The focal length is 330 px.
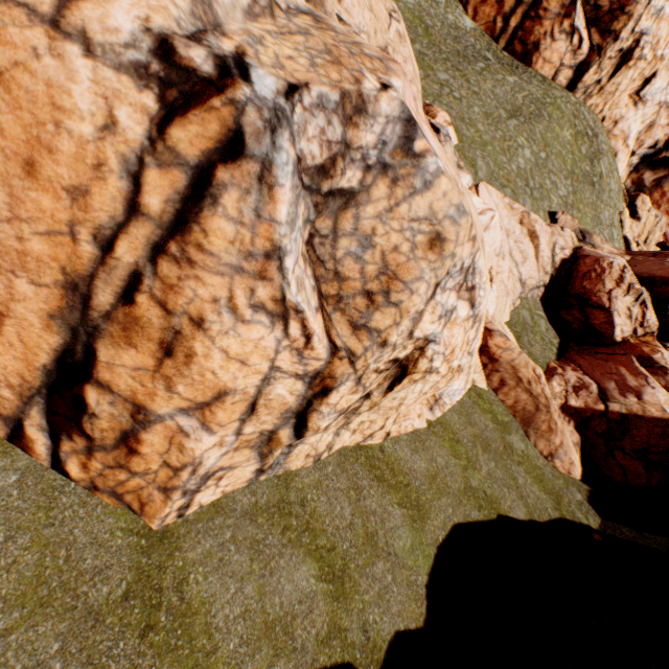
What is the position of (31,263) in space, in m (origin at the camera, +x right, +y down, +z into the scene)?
(-4.88, -1.14, 5.40)

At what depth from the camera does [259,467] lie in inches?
318

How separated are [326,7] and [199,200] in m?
13.4

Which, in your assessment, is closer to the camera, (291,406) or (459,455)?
(291,406)

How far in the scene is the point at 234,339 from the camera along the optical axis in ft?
19.3

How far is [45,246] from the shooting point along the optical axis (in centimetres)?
529

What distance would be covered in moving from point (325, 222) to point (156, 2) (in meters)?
3.89

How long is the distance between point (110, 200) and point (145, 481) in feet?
17.5

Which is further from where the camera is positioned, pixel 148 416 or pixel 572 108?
pixel 572 108

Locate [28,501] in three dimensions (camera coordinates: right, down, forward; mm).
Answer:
(-5820, 3174, 6367)

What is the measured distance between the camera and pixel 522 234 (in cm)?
2075

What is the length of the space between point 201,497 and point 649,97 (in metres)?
64.0

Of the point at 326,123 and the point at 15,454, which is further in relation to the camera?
the point at 15,454

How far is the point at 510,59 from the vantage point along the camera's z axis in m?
33.4

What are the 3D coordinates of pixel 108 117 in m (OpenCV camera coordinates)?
(-3.27, -3.13, 4.83)

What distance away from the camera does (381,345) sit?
22.7ft

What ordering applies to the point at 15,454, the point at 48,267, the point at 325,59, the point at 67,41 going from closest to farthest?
the point at 67,41 < the point at 48,267 < the point at 325,59 < the point at 15,454

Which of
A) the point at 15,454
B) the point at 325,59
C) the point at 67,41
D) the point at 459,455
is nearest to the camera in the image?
the point at 67,41

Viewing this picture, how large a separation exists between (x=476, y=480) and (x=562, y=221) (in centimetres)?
2318

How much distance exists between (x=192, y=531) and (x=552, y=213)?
99.2 feet

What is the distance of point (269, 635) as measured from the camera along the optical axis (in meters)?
6.90

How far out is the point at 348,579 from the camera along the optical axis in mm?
8086

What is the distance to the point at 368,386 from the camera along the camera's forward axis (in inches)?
296
